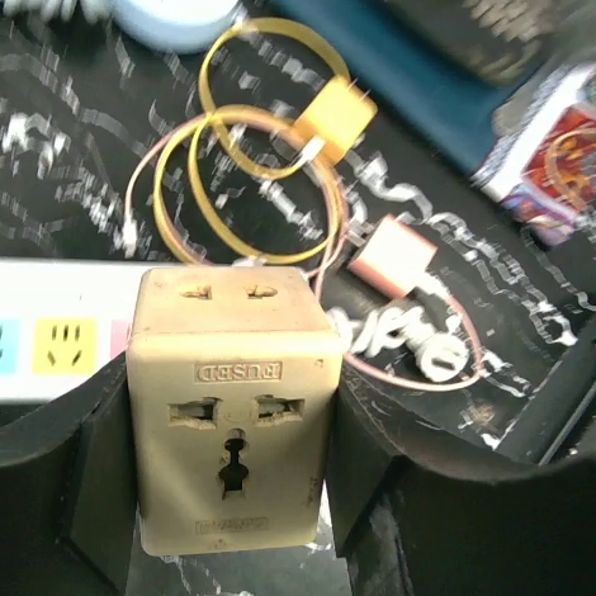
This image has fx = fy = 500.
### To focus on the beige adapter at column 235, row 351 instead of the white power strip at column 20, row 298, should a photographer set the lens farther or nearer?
nearer

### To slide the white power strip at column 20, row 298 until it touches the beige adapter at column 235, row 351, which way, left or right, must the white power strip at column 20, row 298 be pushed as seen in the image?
right

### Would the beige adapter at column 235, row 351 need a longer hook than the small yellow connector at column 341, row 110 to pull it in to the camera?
no

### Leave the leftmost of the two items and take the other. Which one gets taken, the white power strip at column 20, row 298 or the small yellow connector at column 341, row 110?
the small yellow connector

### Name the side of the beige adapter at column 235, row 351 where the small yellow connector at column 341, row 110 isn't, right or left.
left

